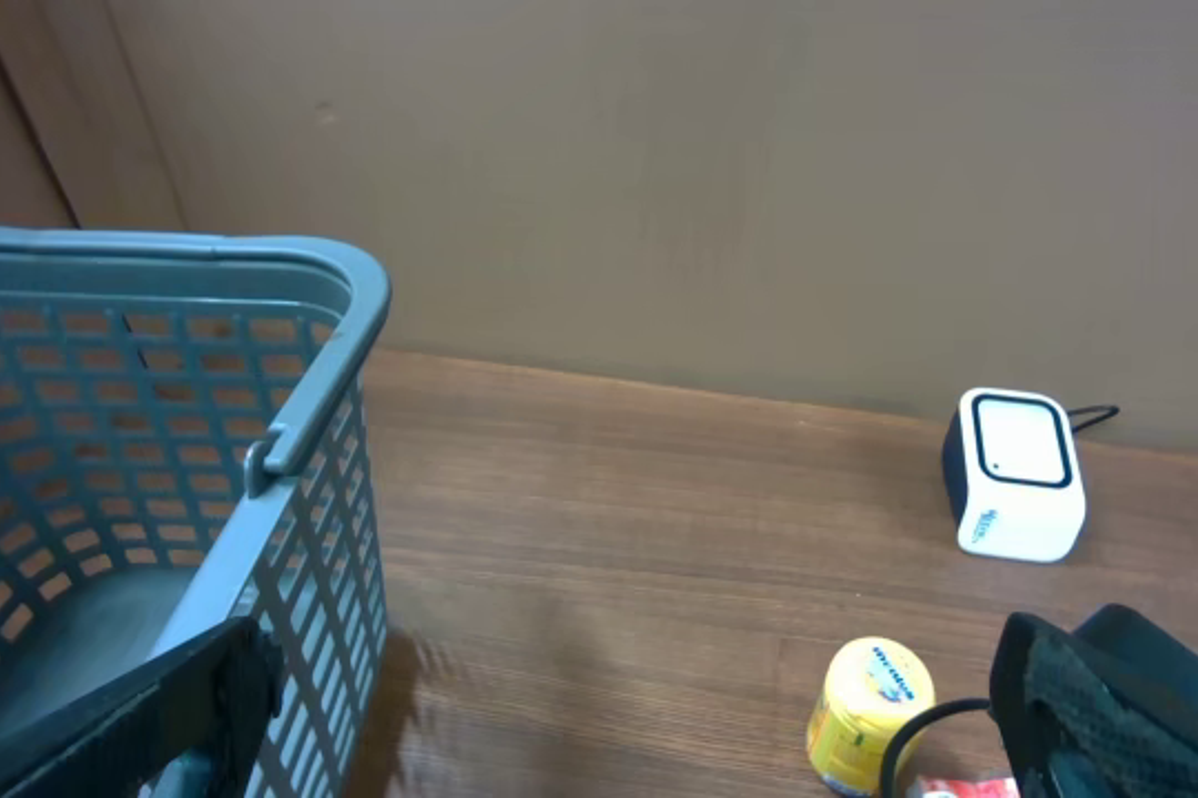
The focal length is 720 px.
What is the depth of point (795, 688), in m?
0.49
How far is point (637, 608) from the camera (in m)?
0.54
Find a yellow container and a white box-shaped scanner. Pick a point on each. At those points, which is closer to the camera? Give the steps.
Yellow container: pixel (879, 690), depth ≈ 38.5 cm
White box-shaped scanner: pixel (1006, 453), depth ≈ 57.4 cm
Compare the depths: 38.5 < 57.4
Answer: yellow container
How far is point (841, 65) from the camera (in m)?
0.55
